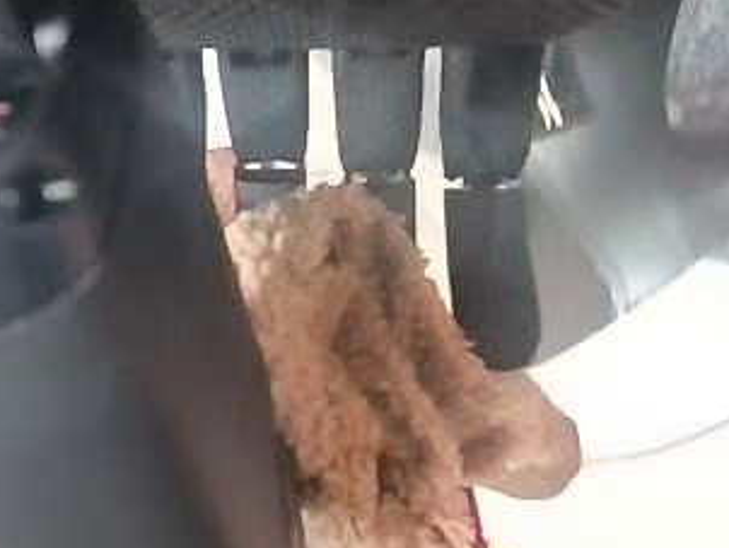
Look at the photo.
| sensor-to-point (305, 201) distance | 11.5 centimetres. |
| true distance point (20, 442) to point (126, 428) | 0.9 centimetres. |
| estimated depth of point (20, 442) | 6.1 centimetres. |
